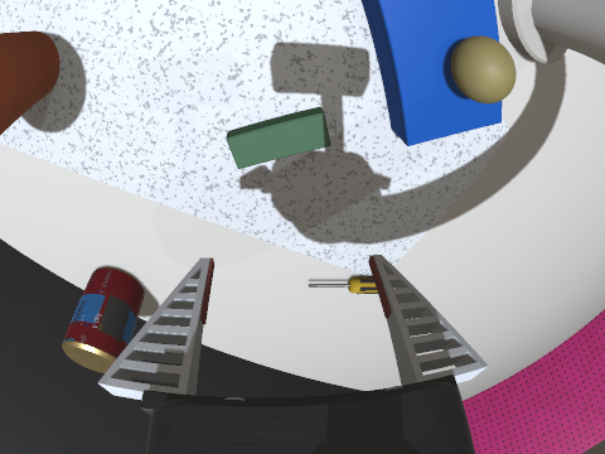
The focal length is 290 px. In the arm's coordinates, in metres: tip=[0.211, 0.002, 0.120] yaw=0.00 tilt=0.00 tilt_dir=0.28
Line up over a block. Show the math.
Block: at (279, 138)
Where the gripper would land: (279, 140)
Gap right in the image: about -0.001 m
Gap up in the image: about 0.002 m
Image right, in the arm's axes = (cos(yaw), sin(yaw)) = (cos(0.00), sin(0.00)) = (1.000, 0.000)
Image up, in the arm's axes = (-sin(yaw), cos(yaw)) = (0.000, 1.000)
Move = gap right * image right + gap up * image up = -0.001 * (1.000, 0.000) + 0.002 * (0.000, 1.000) = (-0.001, 0.002) m
Goal = tip + move = (0.211, 0.002) + (-0.001, 0.002) = (0.210, 0.004) m
Length of the move = sqrt((-0.001)^2 + 0.002^2) = 0.002 m
Lined up to begin with (within 0.02 m)? 0.002 < 0.02, so yes
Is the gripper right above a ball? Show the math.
Ball: at (483, 69)
Where the gripper would land: (279, 140)
Gap right in the image: about 0.108 m
Gap up in the image: about 0.074 m
Image right, in the arm's axes = (cos(yaw), sin(yaw)) = (cos(0.00), sin(0.00)) = (1.000, 0.000)
Image up, in the arm's axes = (-sin(yaw), cos(yaw)) = (0.000, 1.000)
Move = gap right * image right + gap up * image up = 0.108 * (1.000, 0.000) + 0.074 * (0.000, 1.000) = (0.108, 0.074) m
Goal = tip + move = (0.211, 0.002) + (0.108, 0.074) = (0.319, 0.076) m
Length of the move = sqrt(0.108^2 + 0.074^2) = 0.131 m
Lined up (within 0.02 m)? 0.131 >= 0.02, so no
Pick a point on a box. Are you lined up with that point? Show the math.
Box: at (425, 64)
Where the gripper would land: (279, 140)
Gap right in the image: about 0.091 m
Gap up in the image: about 0.066 m
Image right, in the arm's axes = (cos(yaw), sin(yaw)) = (cos(0.00), sin(0.00)) = (1.000, 0.000)
Image up, in the arm's axes = (-sin(yaw), cos(yaw)) = (0.000, 1.000)
Move = gap right * image right + gap up * image up = 0.091 * (1.000, 0.000) + 0.066 * (0.000, 1.000) = (0.091, 0.066) m
Goal = tip + move = (0.211, 0.002) + (0.091, 0.066) = (0.302, 0.068) m
Length of the move = sqrt(0.091^2 + 0.066^2) = 0.112 m
Lined up (within 0.02 m)? 0.112 >= 0.02, so no
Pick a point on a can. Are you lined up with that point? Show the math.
Can: at (103, 319)
Where the gripper would land: (279, 140)
Gap right in the image: about -0.180 m
Gap up in the image: about -0.156 m
Image right, in the arm's axes = (cos(yaw), sin(yaw)) = (cos(0.00), sin(0.00)) = (1.000, 0.000)
Image up, in the arm's axes = (-sin(yaw), cos(yaw)) = (0.000, 1.000)
Move = gap right * image right + gap up * image up = -0.180 * (1.000, 0.000) + (-0.156) * (0.000, 1.000) = (-0.180, -0.156) m
Goal = tip + move = (0.211, 0.002) + (-0.180, -0.156) = (0.031, -0.154) m
Length of the move = sqrt((-0.180)^2 + (-0.156)^2) = 0.238 m
Lined up (within 0.02 m)? 0.238 >= 0.02, so no
